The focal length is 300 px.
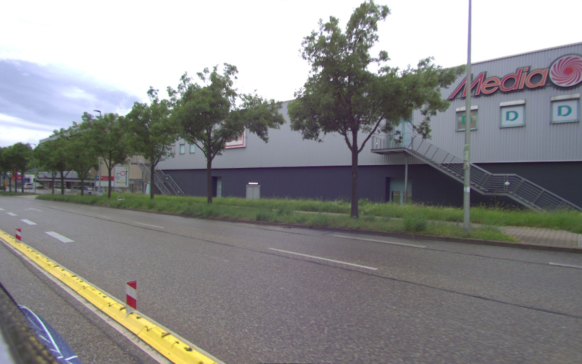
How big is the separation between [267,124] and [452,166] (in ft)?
47.5

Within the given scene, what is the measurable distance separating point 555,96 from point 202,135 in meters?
22.5

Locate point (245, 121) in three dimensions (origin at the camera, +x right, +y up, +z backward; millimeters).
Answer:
(-2394, 3334, -17463)

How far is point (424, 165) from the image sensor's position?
2369 cm

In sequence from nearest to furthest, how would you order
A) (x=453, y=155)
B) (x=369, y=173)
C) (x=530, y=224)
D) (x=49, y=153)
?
(x=530, y=224)
(x=453, y=155)
(x=369, y=173)
(x=49, y=153)

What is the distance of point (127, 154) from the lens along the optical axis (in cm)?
2917

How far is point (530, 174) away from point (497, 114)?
4344 millimetres

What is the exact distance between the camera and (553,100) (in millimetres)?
18791

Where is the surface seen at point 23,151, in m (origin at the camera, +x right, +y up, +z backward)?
(-54.95, 6.05, -63.28)

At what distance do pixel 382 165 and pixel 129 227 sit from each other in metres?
20.0

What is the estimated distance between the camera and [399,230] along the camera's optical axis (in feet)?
34.6

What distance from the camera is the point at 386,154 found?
25063 millimetres

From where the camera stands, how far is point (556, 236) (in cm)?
952

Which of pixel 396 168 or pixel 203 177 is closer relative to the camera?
pixel 396 168

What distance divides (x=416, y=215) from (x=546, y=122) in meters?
13.8

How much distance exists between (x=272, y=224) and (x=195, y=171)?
32.8 m

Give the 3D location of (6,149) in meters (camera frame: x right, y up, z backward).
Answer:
(-61.45, 6.58, -66.35)

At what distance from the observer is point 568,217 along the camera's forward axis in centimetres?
1122

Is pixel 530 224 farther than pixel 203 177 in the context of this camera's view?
No

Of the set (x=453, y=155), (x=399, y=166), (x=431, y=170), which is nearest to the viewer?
(x=453, y=155)

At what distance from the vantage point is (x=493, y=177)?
2081 cm

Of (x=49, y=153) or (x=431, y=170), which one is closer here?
(x=431, y=170)

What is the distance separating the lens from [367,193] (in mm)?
26702
